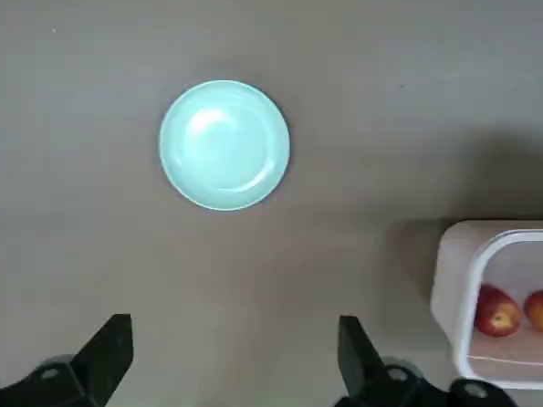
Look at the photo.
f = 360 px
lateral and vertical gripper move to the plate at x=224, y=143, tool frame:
Left by 48 millimeters, then up by 96 millimeters.
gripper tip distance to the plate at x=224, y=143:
431 millimeters.
